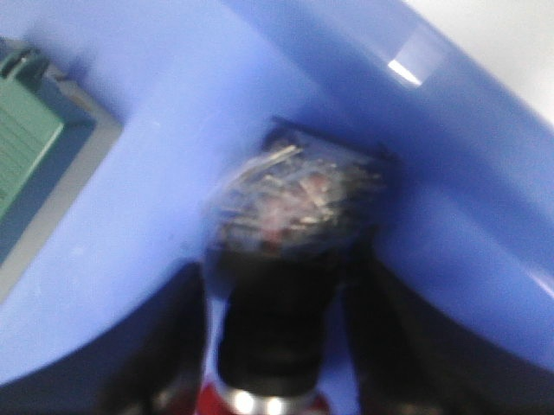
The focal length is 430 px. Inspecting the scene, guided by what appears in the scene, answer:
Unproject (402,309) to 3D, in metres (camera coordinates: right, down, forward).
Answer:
(0.025, 0.023, 0.085)

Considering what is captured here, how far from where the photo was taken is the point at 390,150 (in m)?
0.113

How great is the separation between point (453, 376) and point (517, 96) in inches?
3.06

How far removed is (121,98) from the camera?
12.9cm

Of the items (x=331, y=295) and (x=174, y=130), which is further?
(x=174, y=130)

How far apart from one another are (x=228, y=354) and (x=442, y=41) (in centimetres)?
9.3

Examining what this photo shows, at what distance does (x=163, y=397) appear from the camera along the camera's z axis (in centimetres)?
7.9

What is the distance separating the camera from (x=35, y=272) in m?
0.141

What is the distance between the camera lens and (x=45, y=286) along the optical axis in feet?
0.462

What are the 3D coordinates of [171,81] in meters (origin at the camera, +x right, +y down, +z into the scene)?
(-0.031, -0.032, 0.126)

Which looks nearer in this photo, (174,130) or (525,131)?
(525,131)

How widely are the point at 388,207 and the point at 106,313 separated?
0.308 ft

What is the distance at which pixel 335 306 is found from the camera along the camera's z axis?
4.77 inches

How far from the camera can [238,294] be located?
104mm

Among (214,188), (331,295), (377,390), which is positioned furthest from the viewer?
(214,188)

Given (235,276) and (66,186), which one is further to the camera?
(66,186)

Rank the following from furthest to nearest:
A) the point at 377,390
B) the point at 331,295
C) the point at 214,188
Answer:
the point at 214,188 > the point at 331,295 > the point at 377,390

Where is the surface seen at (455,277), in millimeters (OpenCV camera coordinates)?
(47, 23, 113)

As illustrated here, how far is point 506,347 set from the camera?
4.41 inches

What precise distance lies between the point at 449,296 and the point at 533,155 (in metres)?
0.041

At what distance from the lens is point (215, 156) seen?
0.413 ft

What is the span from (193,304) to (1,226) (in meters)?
0.057

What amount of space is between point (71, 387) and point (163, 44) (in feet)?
0.310
